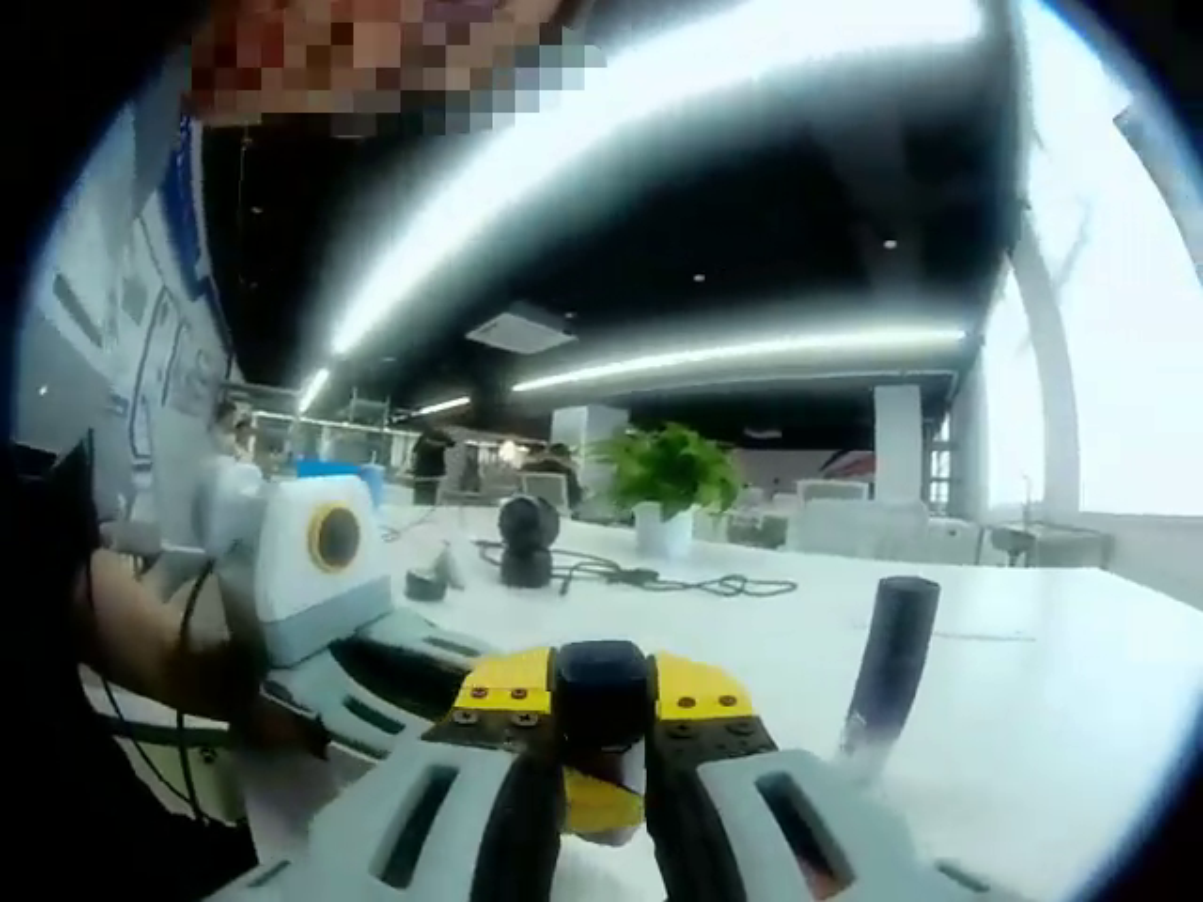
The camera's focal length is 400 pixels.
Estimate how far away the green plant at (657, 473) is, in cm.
92.3
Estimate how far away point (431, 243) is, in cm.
233.8
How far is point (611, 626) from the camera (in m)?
0.430
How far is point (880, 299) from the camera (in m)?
2.539
